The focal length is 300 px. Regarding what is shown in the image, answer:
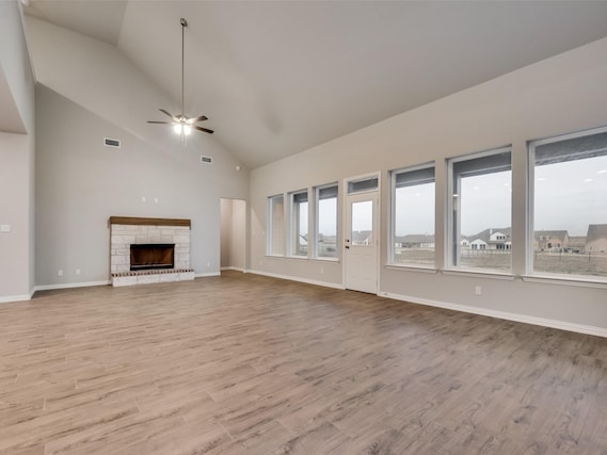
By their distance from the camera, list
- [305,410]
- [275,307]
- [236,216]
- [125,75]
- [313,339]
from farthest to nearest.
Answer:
[236,216], [125,75], [275,307], [313,339], [305,410]

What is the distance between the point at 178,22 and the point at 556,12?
5.56 meters

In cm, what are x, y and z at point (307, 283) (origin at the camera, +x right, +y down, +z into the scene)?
(8, 136, 709)

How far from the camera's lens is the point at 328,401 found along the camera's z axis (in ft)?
6.63

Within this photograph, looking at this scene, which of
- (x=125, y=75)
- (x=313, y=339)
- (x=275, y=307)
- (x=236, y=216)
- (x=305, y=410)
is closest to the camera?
(x=305, y=410)

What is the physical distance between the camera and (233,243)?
32.5 feet

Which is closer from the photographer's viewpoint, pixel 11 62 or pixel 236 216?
pixel 11 62

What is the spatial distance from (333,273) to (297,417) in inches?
192

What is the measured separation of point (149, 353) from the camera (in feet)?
9.06

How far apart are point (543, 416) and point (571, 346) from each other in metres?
1.72

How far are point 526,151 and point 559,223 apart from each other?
101cm

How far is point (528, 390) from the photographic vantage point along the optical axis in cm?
225

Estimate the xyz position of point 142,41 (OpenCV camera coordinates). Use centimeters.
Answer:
(-349, -402, 620)

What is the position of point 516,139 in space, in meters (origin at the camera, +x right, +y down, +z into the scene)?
(2.83, -1.18, 4.08)

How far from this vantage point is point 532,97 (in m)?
3.94

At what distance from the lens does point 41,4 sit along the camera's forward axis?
542cm

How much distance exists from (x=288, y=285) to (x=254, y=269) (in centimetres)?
248

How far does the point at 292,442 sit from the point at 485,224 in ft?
14.0

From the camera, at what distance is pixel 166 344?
2986 millimetres

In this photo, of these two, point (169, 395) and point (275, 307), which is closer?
point (169, 395)

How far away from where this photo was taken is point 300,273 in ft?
24.6

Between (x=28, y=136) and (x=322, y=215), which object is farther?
(x=322, y=215)

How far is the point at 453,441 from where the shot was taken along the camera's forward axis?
166 cm
